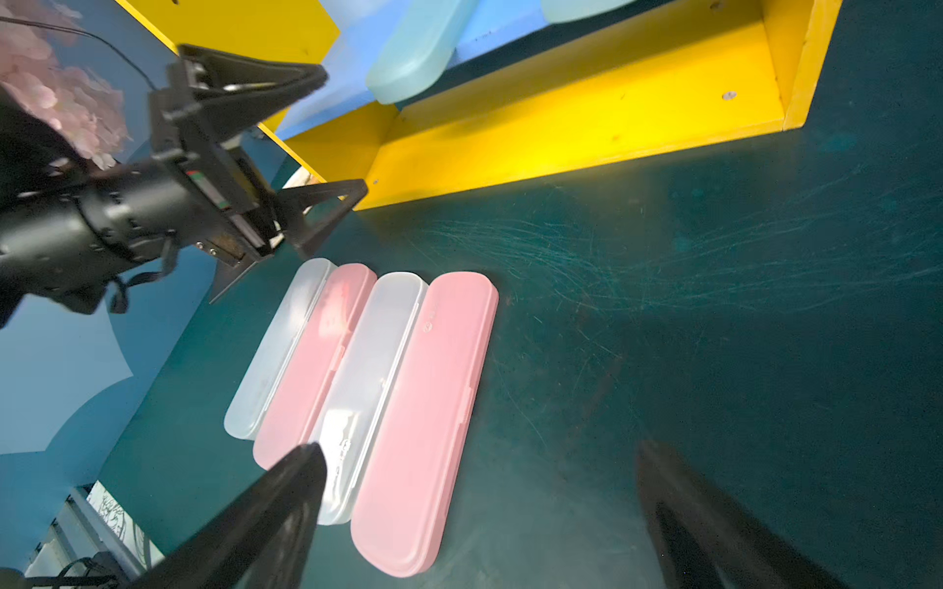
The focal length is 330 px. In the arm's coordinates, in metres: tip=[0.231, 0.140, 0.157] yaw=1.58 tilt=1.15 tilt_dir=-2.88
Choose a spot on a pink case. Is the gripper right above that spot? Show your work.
Pink case: at (401, 508)
Where the gripper would land: (597, 502)
Gap right in the picture ≈ -0.139 m
Gap up in the picture ≈ -0.002 m
Picture right, in the arm's axes = (cos(yaw), sin(yaw)) = (cos(1.58), sin(1.58)) = (-0.009, 1.000)
Picture up, in the arm's axes = (-sin(yaw), cos(yaw)) = (-1.000, -0.009)
Move = gap right · picture right + gap up · picture up = -0.139 · (-0.009, 1.000) + (-0.002) · (-1.000, -0.009) = (0.003, -0.139) m
Target = tip + move = (0.231, 0.140) + (0.003, -0.139) = (0.234, 0.001) m
Length of the move = √(0.003² + (-0.139)²) = 0.139 m
Lined up (within 0.02 m)? 0.139 ≥ 0.02, so no
